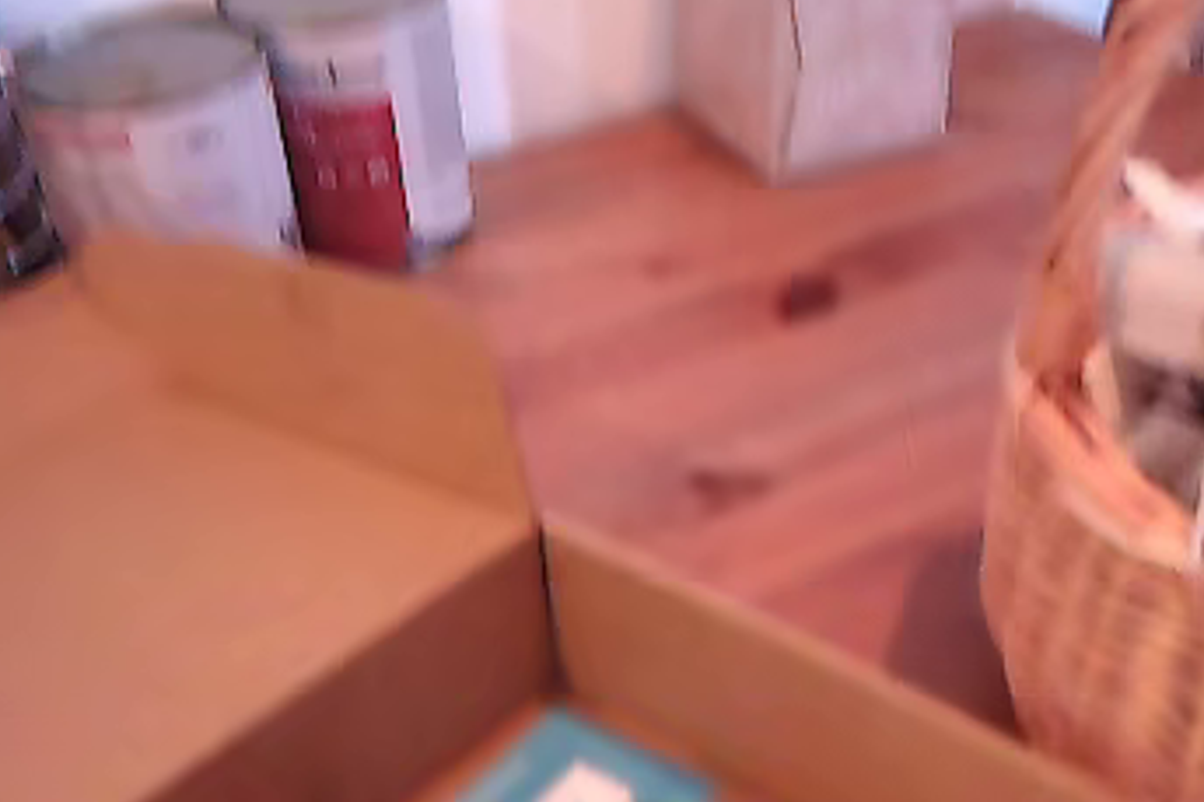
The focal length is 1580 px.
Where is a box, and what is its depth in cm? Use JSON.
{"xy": [813, 1], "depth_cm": 72.7}
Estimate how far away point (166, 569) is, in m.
0.466
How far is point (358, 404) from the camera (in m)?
0.499
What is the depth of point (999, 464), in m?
0.407
